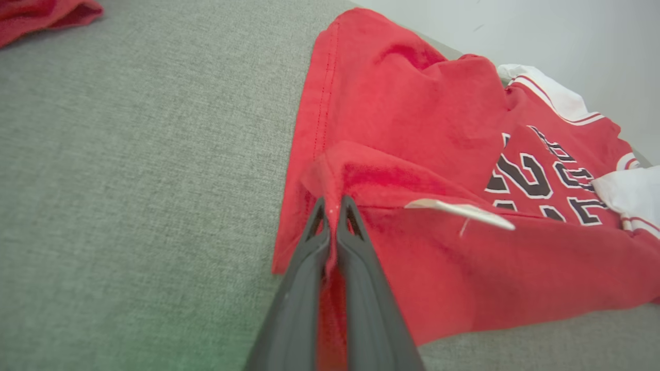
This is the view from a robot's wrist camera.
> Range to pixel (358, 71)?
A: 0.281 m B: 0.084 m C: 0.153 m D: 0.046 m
C: 0.153 m
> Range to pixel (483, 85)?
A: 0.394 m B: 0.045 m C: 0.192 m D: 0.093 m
C: 0.192 m
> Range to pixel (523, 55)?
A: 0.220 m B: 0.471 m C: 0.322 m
B: 0.471 m
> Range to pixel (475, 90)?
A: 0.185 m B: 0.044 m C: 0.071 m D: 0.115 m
A: 0.185 m
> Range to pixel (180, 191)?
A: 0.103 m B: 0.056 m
A: 0.103 m
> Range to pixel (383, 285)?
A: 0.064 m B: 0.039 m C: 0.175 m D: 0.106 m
A: 0.064 m
